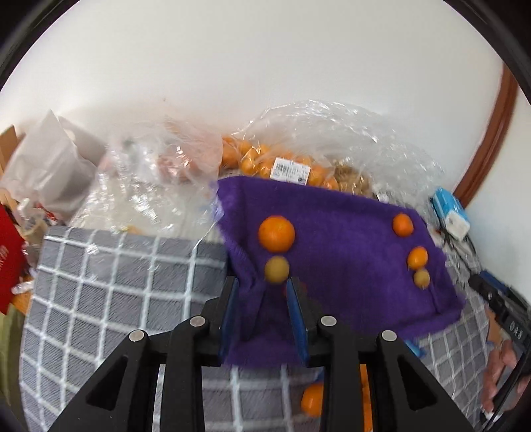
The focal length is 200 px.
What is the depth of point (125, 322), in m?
0.14
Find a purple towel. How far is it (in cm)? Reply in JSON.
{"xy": [349, 257], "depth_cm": 24.0}
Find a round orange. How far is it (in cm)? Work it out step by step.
Location: (275, 231)
Edges: (261, 223), (292, 245)
Apparent size = sqrt((292 - 261)^2 + (245 - 223)^2) = 38 px
Physical size: about 3.9 cm
Distance = focal length * physical size / apparent size = 200 * 3.9 / 38 = 20.5 cm
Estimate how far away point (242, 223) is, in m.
0.22
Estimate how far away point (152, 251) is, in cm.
18.9
